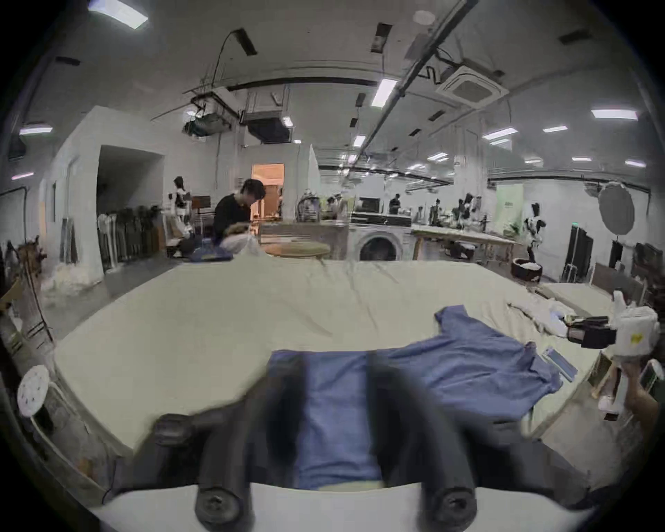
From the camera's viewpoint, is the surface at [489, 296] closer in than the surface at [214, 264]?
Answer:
yes
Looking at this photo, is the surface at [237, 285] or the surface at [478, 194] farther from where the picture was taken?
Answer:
the surface at [478, 194]
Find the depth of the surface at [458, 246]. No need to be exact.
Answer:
around 392 cm
